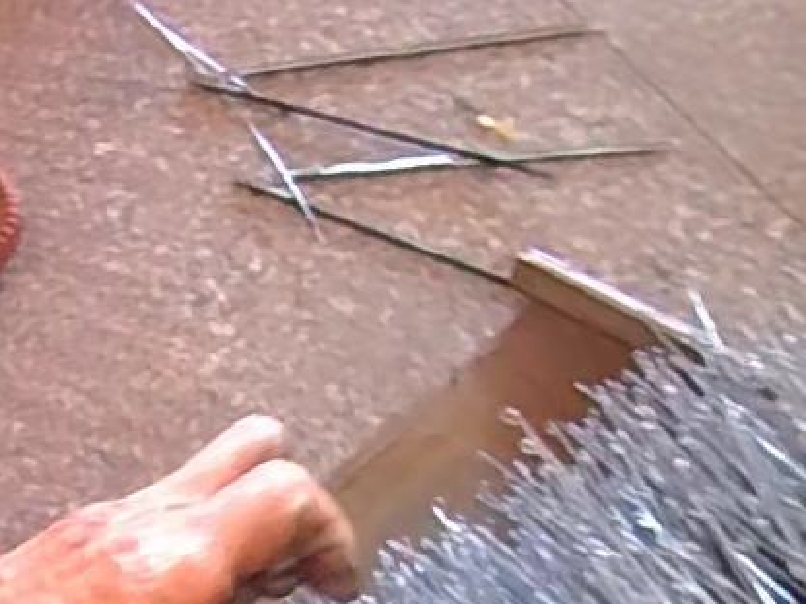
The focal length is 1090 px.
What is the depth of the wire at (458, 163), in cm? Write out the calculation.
Edges: (291, 171), (667, 148)
True size ≈ 16.7 cm
Size in pixels = √((667 − 291)² + (171 − 148)²) = 377 px
Distance = focal length × true size ÷ size in pixels = 1090 × 16.7 ÷ 377 = 48.3 cm
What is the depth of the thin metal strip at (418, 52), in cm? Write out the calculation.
Edges: (239, 73), (593, 27)
True size ≈ 16.4 cm
Size in pixels = √((593 − 239)² + (73 − 27)²) = 357 px
Distance = focal length × true size ÷ size in pixels = 1090 × 16.4 ÷ 357 = 50.1 cm
